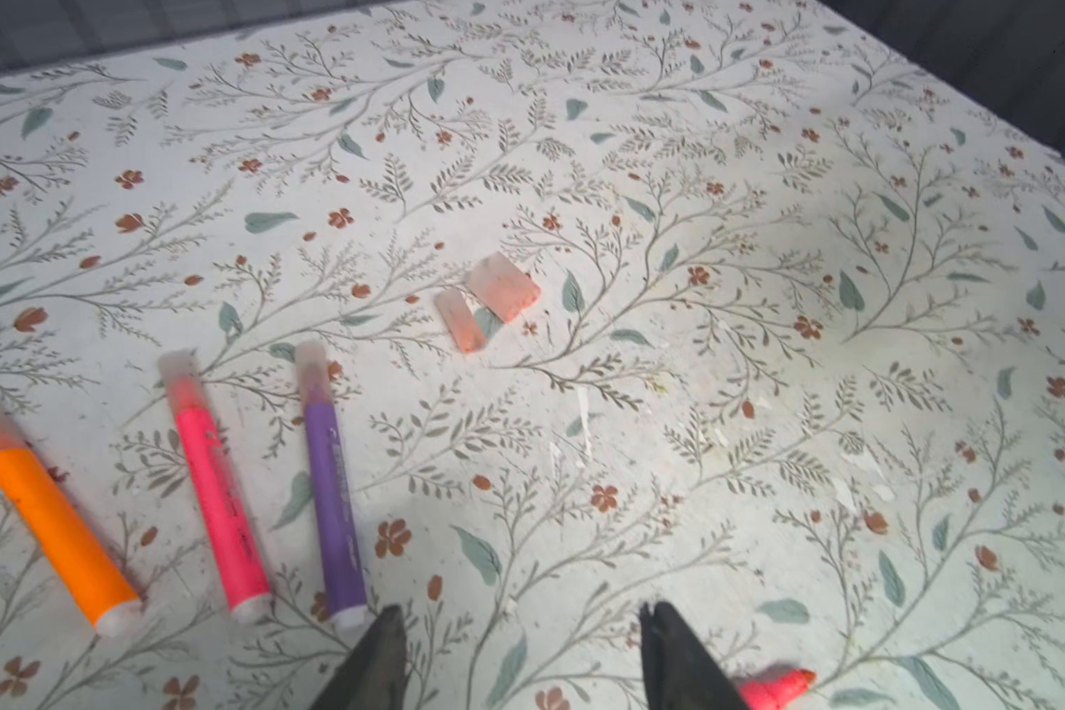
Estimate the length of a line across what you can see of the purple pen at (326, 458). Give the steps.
Actual size ~ 14.1 cm
Endpoints: (311, 341), (351, 636)
Apparent size = sqrt((351 - 311)**2 + (636 - 341)**2) = 298 px
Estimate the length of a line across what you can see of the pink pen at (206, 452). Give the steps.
Actual size ~ 13.6 cm
Endpoints: (177, 352), (257, 622)
Apparent size = sqrt((257 - 177)**2 + (622 - 352)**2) = 282 px
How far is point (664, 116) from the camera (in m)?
0.403
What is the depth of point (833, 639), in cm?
21.4
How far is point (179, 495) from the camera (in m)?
0.217
